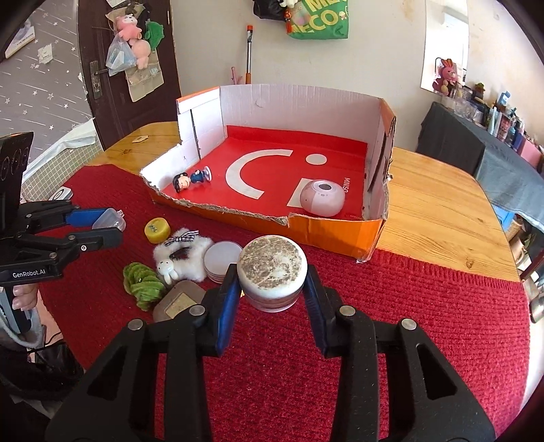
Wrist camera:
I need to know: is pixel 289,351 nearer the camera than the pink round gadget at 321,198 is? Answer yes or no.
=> yes
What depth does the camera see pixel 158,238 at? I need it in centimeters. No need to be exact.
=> about 20 centimeters
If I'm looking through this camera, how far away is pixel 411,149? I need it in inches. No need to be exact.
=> about 43 inches
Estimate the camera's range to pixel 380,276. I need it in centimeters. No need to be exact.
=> about 16 centimeters
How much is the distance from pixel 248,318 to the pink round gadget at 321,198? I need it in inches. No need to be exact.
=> about 5 inches
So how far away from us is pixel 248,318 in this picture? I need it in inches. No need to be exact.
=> about 6 inches
